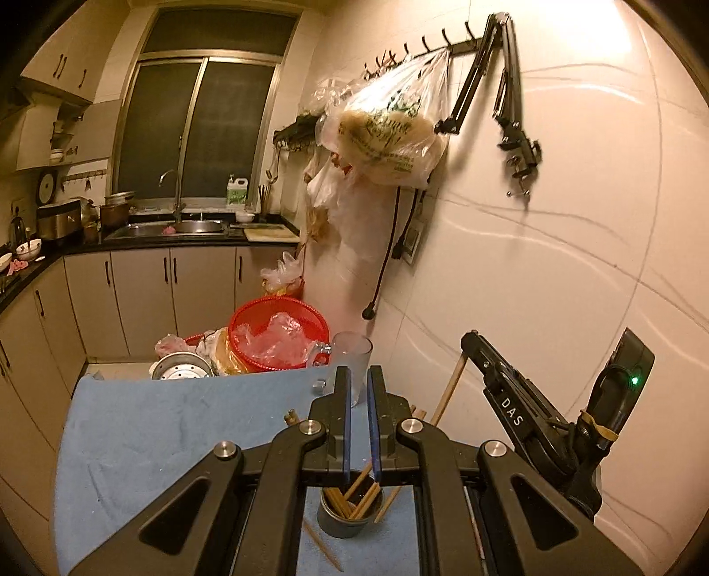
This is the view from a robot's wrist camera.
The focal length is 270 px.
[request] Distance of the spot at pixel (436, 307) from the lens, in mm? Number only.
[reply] 577
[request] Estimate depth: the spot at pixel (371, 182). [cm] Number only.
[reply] 63.5
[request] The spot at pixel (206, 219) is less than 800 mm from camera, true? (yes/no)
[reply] No.
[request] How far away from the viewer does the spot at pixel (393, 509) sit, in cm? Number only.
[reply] 35.0
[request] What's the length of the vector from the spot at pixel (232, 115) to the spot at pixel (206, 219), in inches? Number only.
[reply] 30.8
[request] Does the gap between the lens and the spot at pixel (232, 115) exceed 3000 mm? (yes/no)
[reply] No.
